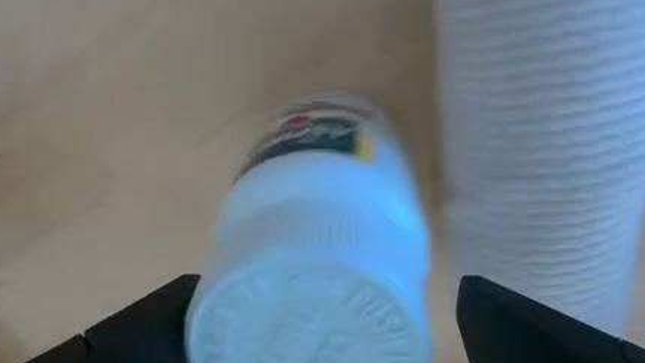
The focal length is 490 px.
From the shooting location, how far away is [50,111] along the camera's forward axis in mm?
176

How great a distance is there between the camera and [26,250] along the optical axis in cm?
20.3

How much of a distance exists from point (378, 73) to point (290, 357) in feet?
0.341

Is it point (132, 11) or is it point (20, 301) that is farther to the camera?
point (20, 301)

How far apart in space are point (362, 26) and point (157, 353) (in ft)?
0.388

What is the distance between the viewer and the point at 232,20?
0.159 metres

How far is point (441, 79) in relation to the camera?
0.146 m

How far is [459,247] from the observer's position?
0.161m

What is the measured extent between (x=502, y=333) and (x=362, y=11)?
107 mm

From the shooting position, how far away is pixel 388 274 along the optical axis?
0.081 m

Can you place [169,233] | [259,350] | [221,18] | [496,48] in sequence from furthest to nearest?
[169,233] > [221,18] > [496,48] > [259,350]

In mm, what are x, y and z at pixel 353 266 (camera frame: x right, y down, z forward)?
(5, 14, 79)

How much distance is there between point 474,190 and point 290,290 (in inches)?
3.25

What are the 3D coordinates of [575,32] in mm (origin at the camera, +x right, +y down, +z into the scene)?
(56, -33, 117)

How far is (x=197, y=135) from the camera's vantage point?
6.90 inches

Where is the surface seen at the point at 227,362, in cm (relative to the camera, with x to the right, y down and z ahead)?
(-1.8, 3.3, 8.6)

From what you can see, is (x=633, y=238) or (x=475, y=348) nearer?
(x=475, y=348)

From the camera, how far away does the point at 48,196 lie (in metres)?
0.191

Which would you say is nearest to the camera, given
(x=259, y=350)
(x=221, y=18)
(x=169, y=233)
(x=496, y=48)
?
(x=259, y=350)

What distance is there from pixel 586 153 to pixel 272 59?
0.312 ft

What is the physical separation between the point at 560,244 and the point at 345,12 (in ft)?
0.304

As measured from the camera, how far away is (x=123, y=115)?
175mm

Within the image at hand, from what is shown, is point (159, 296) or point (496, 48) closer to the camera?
point (159, 296)
